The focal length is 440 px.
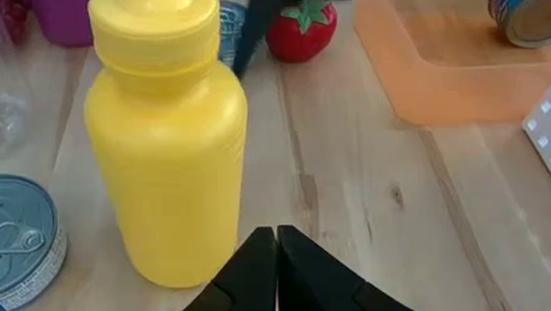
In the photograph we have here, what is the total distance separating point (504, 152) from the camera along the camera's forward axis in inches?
14.82

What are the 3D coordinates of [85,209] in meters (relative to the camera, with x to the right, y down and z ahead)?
(-0.135, 0.038, 0.298)

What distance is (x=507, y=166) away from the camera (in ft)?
1.205

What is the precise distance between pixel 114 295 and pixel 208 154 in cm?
14.0

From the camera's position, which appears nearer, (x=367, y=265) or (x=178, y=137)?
(x=178, y=137)

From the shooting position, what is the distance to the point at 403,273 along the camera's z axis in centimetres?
29.3

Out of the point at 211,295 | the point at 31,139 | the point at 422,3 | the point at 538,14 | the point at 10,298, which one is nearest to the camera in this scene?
the point at 211,295

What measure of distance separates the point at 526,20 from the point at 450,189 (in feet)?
0.728

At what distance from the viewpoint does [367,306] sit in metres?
0.066

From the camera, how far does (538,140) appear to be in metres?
0.377

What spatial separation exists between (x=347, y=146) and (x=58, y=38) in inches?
11.30

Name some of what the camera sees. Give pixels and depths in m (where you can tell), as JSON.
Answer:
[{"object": "bottle", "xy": [167, 125], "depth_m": 0.167}, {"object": "orange tray", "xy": [446, 58]}]

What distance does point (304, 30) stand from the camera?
386 millimetres

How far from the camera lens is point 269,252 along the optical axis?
87 millimetres

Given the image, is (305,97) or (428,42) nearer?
(305,97)

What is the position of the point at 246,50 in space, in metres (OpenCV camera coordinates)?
(-0.016, -0.055, 0.235)

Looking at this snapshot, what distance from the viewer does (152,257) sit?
0.235 metres

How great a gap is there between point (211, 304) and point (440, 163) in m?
0.328
